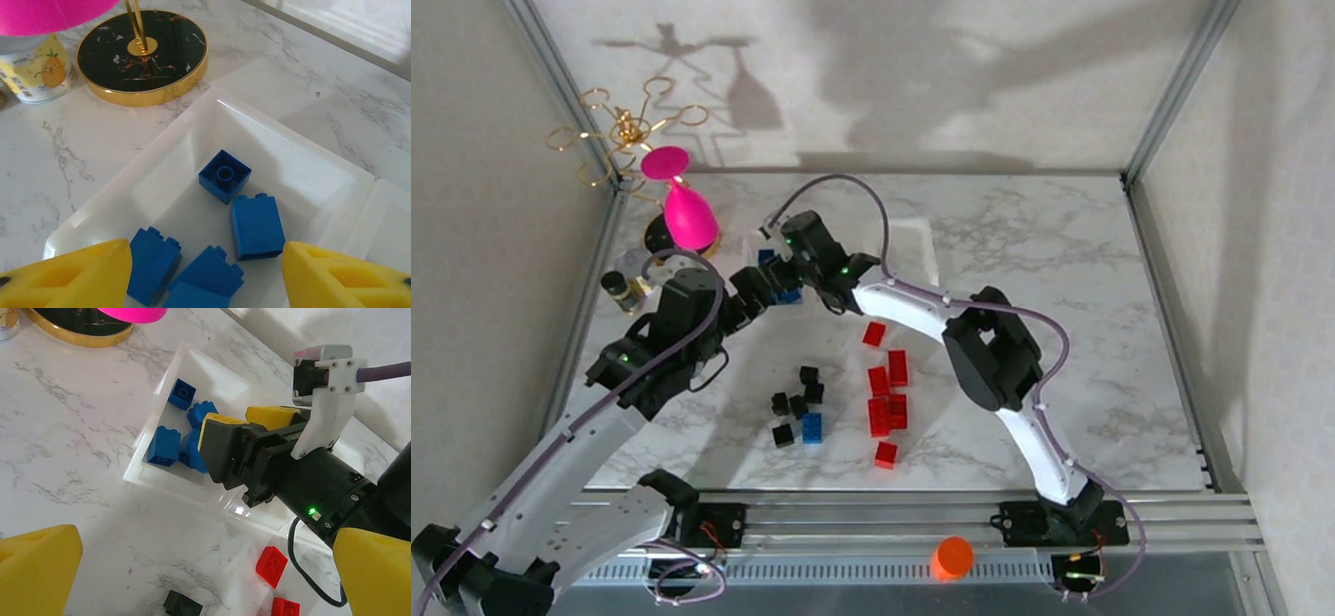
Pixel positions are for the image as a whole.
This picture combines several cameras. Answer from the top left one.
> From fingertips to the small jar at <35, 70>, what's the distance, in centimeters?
approx. 26.3 centimetres
